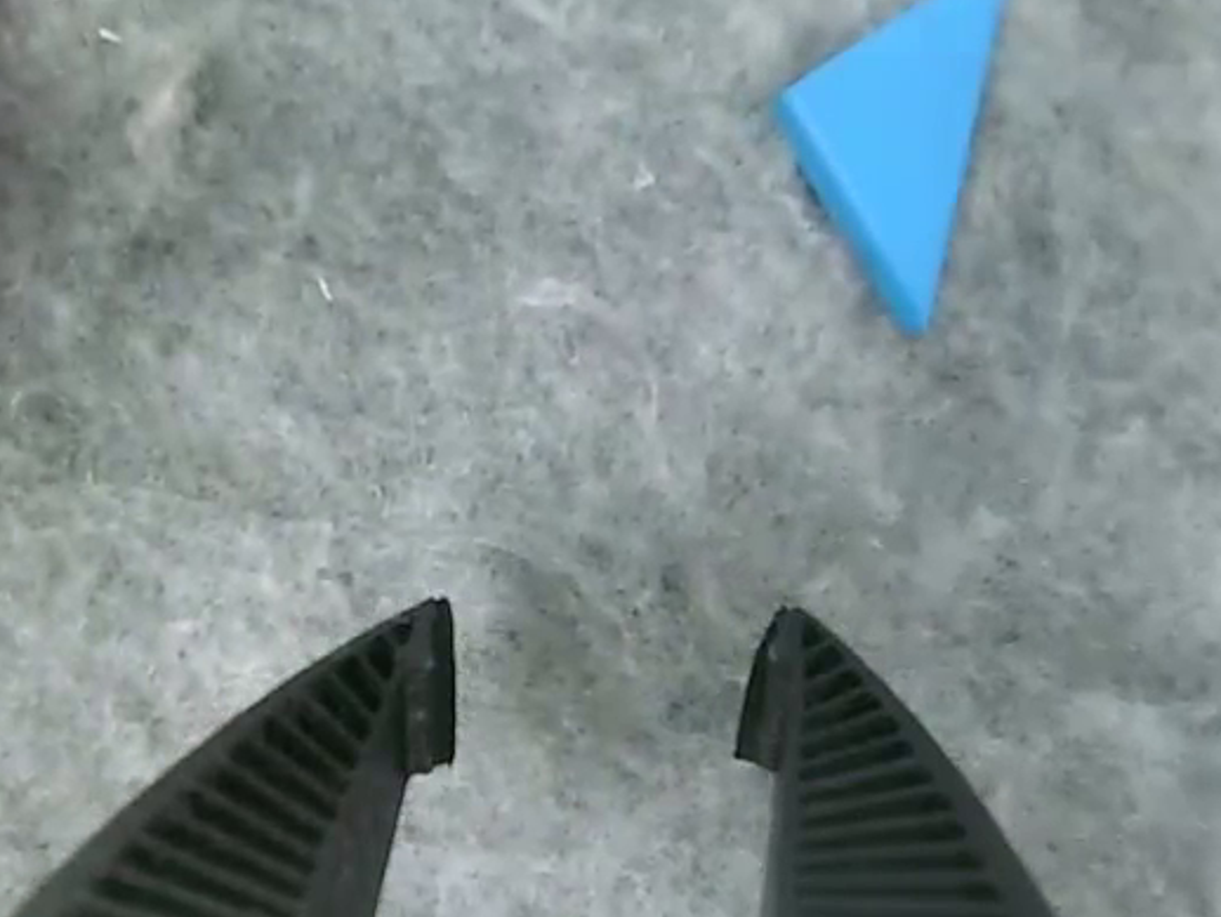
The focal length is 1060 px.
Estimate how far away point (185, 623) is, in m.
0.139
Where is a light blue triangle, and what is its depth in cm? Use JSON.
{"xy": [906, 140], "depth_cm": 13.1}
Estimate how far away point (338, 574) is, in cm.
13.9
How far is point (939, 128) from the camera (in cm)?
13.1
